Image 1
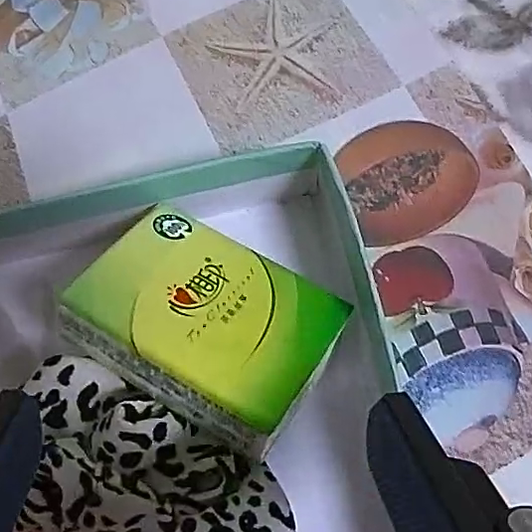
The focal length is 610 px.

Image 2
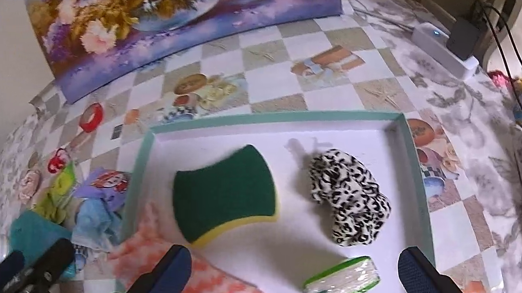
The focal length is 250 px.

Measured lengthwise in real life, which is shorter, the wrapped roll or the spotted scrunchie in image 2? the wrapped roll
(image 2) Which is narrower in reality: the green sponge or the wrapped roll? the wrapped roll
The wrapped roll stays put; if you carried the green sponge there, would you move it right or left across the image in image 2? right
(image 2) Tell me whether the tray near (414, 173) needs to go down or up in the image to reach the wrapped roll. down
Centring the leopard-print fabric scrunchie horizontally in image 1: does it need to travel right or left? right
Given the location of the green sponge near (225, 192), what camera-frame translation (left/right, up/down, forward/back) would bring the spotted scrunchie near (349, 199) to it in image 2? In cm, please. left: 10.5 centimetres; up: 0.4 centimetres; forward: 1.4 centimetres
